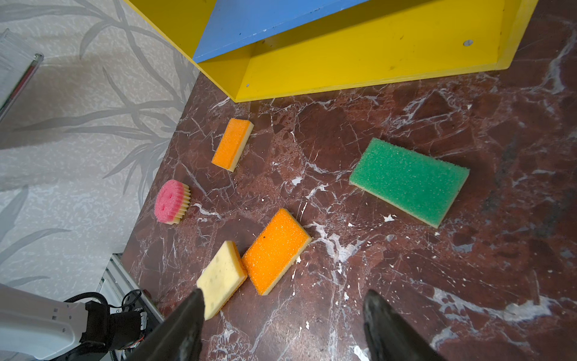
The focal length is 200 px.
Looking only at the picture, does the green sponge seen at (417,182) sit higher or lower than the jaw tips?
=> higher
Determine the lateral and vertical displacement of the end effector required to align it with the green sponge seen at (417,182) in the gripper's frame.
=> right: 6.4 in, then down: 0.9 in
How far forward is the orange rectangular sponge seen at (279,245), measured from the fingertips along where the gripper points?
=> 7.3 in
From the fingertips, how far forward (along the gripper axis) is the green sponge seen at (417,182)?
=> 6.2 in
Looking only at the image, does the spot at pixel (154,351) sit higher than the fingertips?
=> no
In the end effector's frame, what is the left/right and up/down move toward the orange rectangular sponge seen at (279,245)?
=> left: 0.2 in, then down: 5.5 in
